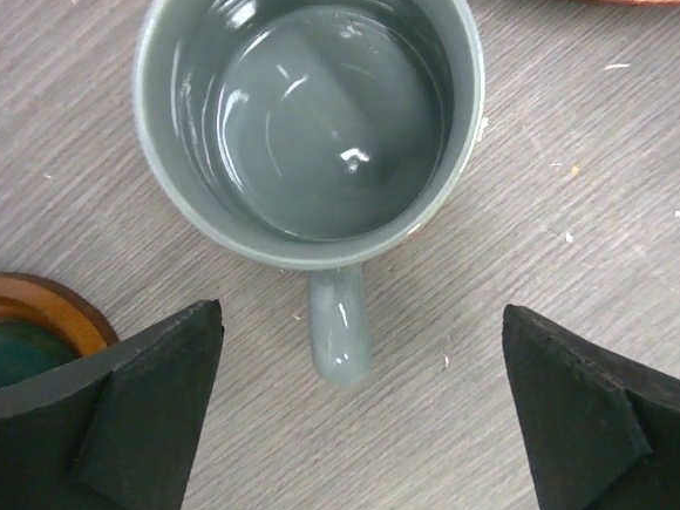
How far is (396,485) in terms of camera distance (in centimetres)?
23.7

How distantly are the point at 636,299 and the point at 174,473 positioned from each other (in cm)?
20.3

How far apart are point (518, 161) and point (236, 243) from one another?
0.142 m

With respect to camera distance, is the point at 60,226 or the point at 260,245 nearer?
the point at 260,245

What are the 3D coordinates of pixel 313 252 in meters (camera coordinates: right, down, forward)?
(-0.007, -0.001, 0.133)

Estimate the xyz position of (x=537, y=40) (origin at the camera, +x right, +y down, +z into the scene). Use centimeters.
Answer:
(8.6, -9.3, 21.4)

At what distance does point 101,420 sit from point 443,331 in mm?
167

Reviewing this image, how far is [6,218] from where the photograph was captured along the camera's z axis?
23.7 centimetres

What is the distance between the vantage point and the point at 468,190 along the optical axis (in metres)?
0.222

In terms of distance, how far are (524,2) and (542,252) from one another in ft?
0.356

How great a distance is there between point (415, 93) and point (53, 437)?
12.4cm

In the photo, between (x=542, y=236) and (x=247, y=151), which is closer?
(x=247, y=151)

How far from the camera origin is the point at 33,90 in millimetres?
231

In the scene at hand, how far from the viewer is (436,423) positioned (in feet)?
0.763

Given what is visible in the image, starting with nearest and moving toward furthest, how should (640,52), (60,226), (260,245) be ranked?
(260,245) < (640,52) < (60,226)

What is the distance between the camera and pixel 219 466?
0.793 ft

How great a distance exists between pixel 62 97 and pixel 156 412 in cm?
18.0

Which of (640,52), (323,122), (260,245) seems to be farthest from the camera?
(640,52)

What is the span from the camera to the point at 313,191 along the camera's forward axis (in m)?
0.157

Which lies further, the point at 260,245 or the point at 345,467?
the point at 345,467

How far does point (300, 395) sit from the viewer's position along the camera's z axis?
0.236 meters

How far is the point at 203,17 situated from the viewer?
135 mm

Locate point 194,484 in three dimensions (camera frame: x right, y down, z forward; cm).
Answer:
(-6.9, 10.9, 24.4)
